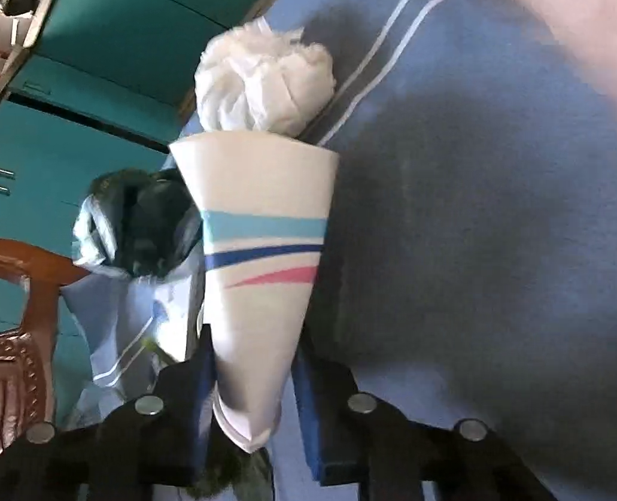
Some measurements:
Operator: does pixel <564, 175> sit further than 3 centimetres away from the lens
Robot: Yes
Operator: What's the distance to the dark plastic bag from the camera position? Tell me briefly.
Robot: Roughly 12.5 centimetres from the viewpoint.
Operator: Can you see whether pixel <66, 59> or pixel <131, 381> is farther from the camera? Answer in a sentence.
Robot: I think pixel <66, 59>.
